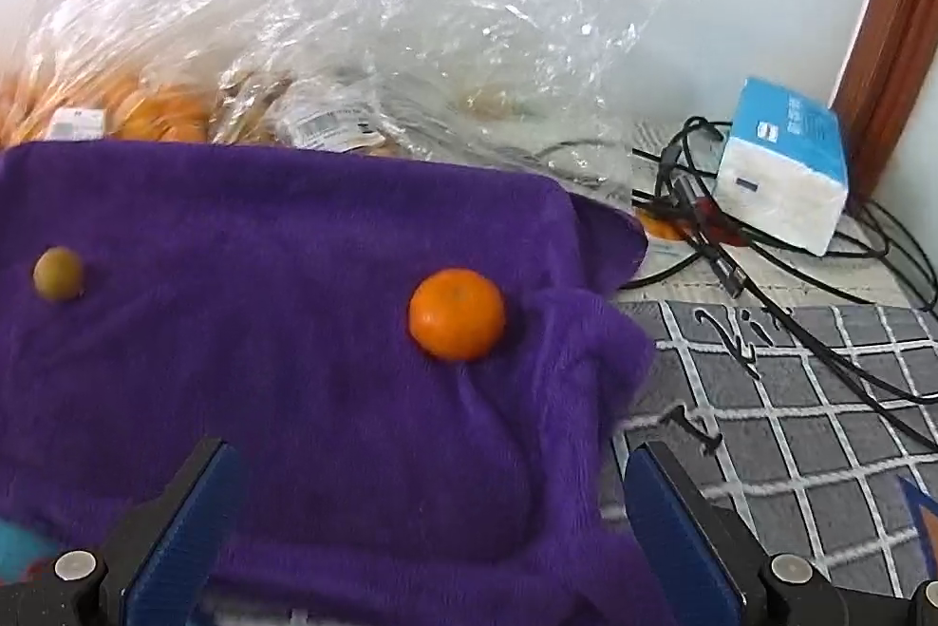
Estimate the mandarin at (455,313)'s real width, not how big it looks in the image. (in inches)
1.6

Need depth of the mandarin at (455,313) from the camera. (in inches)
9.2

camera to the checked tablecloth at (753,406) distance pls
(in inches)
9.5

